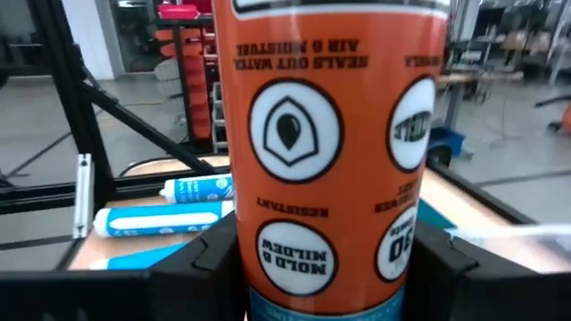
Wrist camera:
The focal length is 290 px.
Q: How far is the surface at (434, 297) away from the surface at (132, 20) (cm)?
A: It comes to 510 cm.
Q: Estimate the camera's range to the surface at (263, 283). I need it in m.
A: Roughly 0.07 m from the viewpoint.
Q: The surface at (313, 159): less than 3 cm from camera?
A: no
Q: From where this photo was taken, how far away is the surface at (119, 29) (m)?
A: I'd say 4.18 m.
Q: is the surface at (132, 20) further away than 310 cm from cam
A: yes
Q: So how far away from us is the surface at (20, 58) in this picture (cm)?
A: The surface at (20, 58) sits about 386 cm away.
